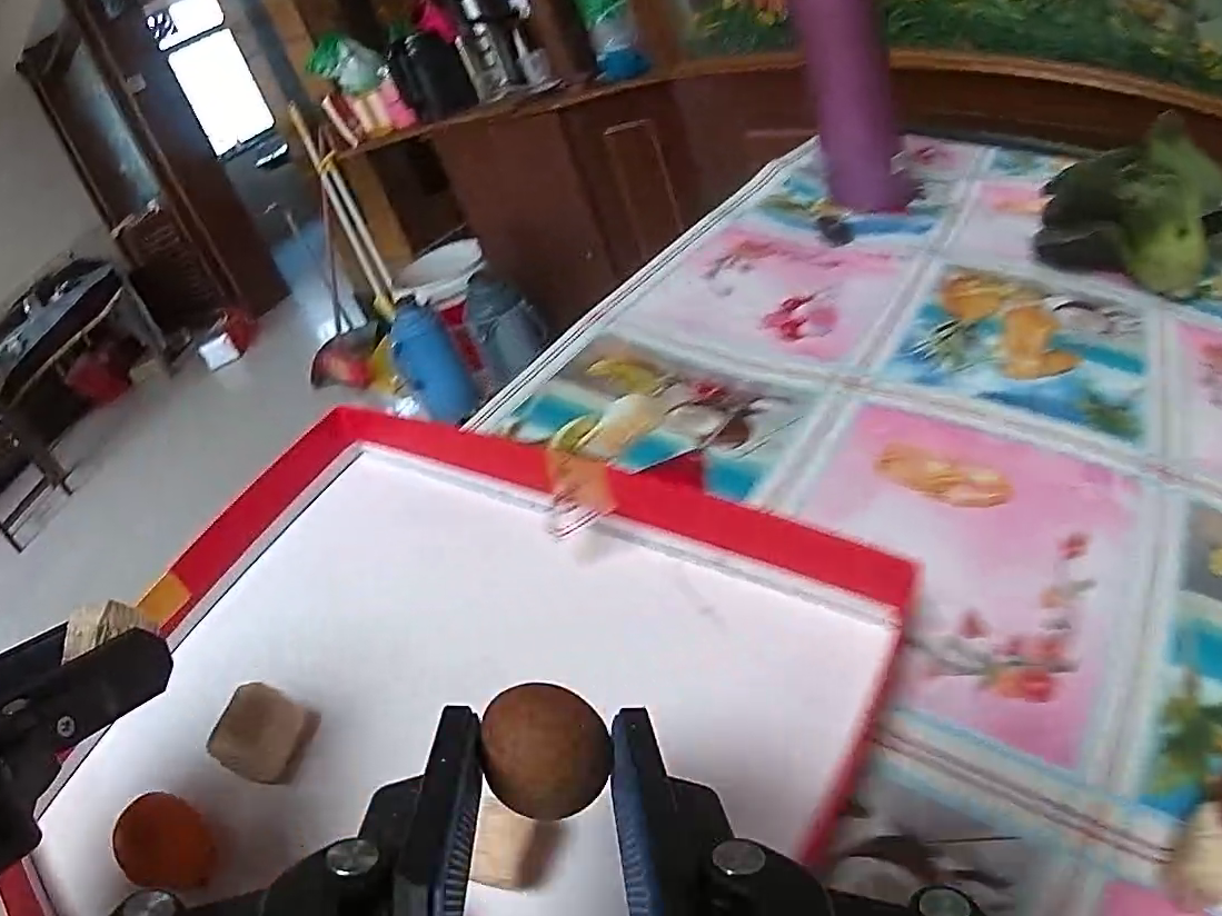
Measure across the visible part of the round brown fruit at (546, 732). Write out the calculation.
True size ≈ 2.4 cm
Endpoints: (546, 684), (546, 819)
Apparent size = 819 - 684 = 135 px
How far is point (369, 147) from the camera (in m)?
1.57
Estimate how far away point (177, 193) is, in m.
2.78
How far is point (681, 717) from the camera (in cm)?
19.1
